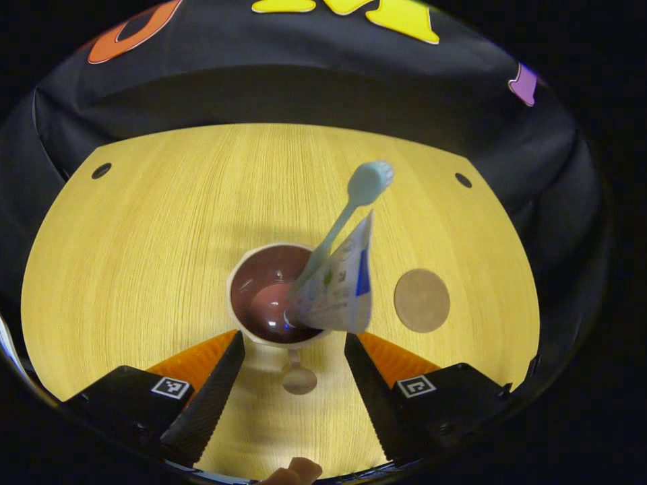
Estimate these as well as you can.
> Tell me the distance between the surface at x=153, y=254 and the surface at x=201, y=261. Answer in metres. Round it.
Approximately 0.07 m
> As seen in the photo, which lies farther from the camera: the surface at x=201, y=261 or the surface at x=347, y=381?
The surface at x=201, y=261
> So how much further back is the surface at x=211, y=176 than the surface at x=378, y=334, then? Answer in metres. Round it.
Approximately 0.07 m
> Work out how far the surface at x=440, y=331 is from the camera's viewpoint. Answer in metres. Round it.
Approximately 0.22 m
